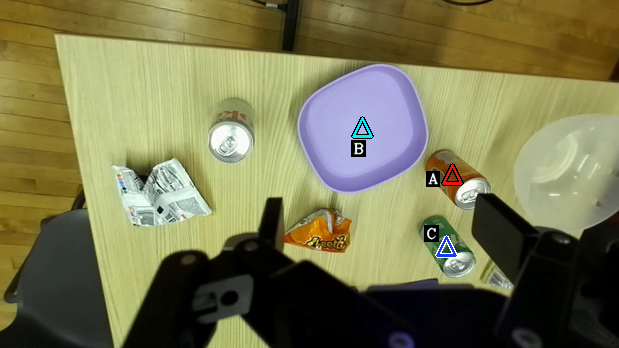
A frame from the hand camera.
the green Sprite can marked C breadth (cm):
5.4
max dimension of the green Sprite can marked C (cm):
11.2
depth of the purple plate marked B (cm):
54.6
